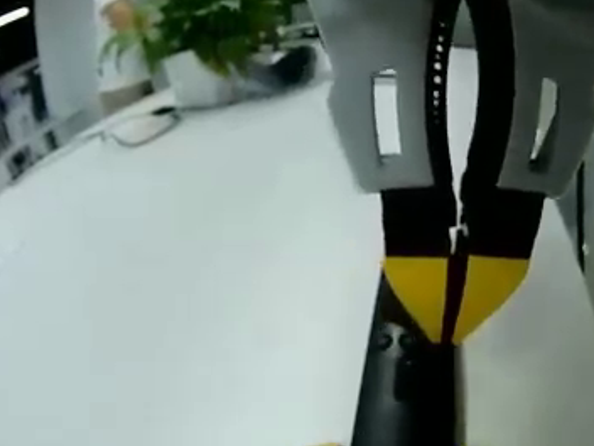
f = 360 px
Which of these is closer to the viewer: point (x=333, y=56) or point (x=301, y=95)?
Point (x=333, y=56)
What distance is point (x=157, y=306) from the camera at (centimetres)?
22.1 centimetres
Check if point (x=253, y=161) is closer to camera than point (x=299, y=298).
No
